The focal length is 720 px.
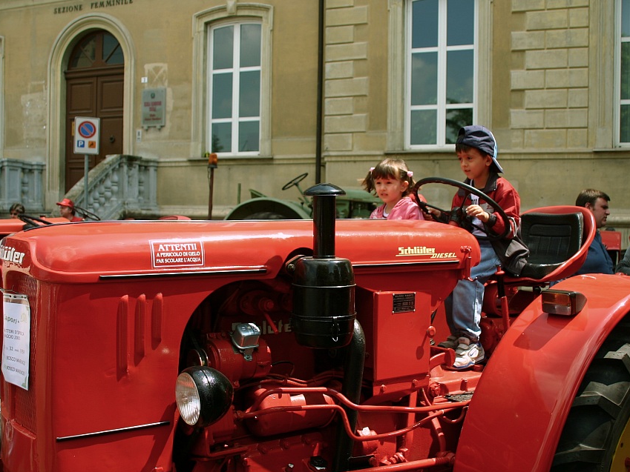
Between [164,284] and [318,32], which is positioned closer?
[164,284]

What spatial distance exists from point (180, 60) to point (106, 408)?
13.0m

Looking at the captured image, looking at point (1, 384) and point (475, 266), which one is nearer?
point (1, 384)

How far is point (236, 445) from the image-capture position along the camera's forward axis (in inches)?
92.0

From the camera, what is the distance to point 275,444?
7.92 ft

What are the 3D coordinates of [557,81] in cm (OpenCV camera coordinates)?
(387, -247, 1149)

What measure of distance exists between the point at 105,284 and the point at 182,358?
0.40 metres

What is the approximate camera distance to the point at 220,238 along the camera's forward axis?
2299 millimetres

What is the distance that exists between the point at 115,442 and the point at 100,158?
14.4 meters

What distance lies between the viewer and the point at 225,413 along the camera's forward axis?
86.6 inches

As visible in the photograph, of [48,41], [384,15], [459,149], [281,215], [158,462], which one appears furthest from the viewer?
[48,41]

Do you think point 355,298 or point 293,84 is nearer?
point 355,298

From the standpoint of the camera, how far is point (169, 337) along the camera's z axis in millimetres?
2185

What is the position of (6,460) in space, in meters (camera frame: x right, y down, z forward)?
(-0.95, 0.69, 2.25)

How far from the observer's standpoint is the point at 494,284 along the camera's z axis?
338 cm

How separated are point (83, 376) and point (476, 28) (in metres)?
11.3

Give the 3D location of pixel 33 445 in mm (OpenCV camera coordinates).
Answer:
(-802, 599, 2072)

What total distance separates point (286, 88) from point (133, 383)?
11.8m

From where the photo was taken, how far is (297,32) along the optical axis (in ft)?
44.0

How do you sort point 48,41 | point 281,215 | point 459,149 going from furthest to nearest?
point 48,41
point 281,215
point 459,149

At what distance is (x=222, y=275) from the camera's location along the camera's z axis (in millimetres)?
2271

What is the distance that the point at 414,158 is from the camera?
40.4 ft

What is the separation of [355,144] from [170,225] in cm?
1059
